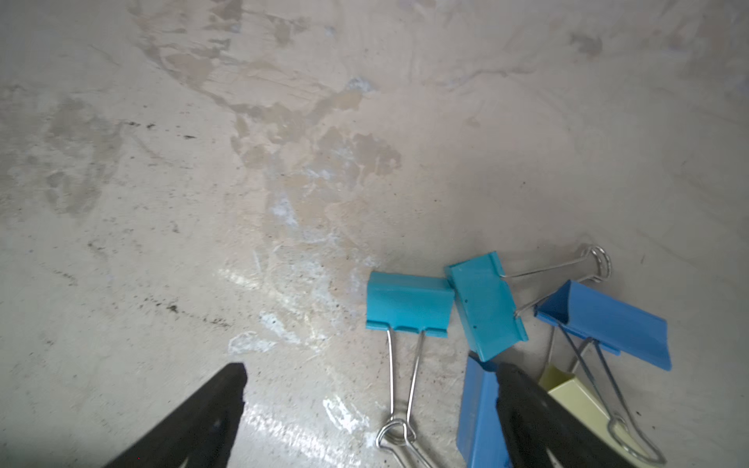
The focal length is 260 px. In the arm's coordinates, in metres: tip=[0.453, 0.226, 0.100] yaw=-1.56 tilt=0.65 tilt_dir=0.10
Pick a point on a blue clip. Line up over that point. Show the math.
Blue clip: pixel (409, 303)
Going straight down, the gripper lands at: (379, 339)
Error right in the picture ≈ 0.018 m
Error up in the picture ≈ 0.023 m
Picture right, in the arm's axes = (cos(yaw), sin(yaw)) = (cos(-1.56), sin(-1.56)) = (0.011, -1.000)
Picture up, in the arm's axes = (-sin(yaw), cos(yaw)) = (1.000, 0.011)
Move = error right × picture right + error up × picture up = 0.018 × (0.011, -1.000) + 0.023 × (1.000, 0.011) = (0.023, -0.018) m
Goal = tip + move = (0.453, 0.226) + (0.023, -0.018) = (0.476, 0.208) m
Length of the move = √(0.023² + (-0.018)²) = 0.029 m
Lined up already (within 0.02 m)? 0.029 ≥ 0.02, so no
